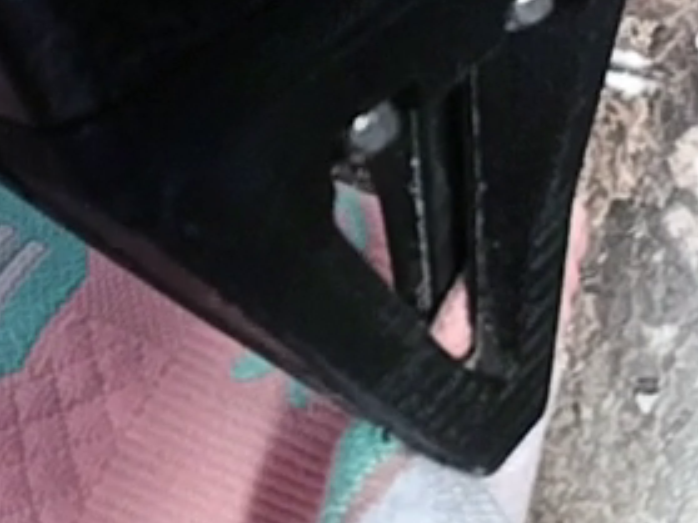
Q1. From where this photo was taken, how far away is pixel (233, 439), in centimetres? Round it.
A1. 13 cm from the camera.

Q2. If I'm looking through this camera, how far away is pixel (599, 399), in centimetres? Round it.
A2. 14 cm.

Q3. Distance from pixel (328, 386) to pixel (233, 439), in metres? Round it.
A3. Best guess: 0.05 m.

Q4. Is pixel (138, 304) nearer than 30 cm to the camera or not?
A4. Yep

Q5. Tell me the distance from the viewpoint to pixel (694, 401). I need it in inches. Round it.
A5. The depth is 5 in.

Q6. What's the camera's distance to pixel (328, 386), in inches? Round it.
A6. I'd say 3 in.

